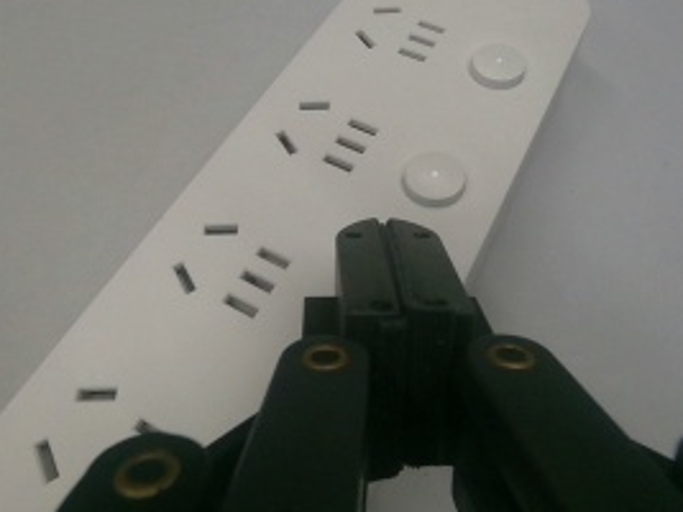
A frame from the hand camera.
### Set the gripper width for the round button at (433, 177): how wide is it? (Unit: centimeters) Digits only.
1.4

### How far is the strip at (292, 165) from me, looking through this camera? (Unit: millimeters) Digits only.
136

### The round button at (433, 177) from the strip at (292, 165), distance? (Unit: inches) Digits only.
1.3

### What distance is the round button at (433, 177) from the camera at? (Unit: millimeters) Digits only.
131

